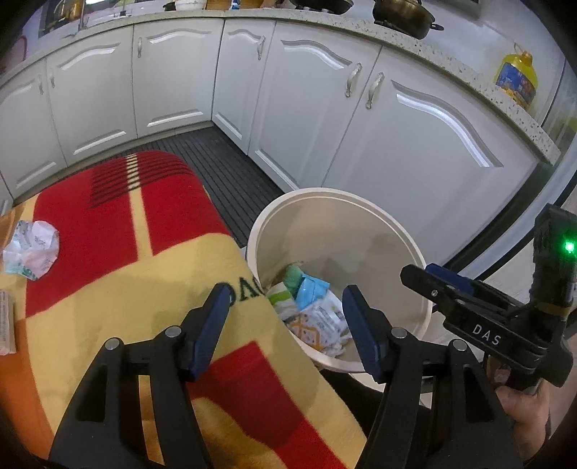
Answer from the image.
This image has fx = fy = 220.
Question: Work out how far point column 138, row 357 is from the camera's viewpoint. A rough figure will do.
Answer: Around 6 centimetres

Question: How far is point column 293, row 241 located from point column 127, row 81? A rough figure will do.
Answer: Around 110 centimetres

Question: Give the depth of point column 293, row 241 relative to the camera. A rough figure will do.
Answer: Around 39 centimetres

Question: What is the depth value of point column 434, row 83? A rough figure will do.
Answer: Around 31 centimetres

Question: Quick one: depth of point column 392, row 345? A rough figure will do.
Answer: Around 7 centimetres

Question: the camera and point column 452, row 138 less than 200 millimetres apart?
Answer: No

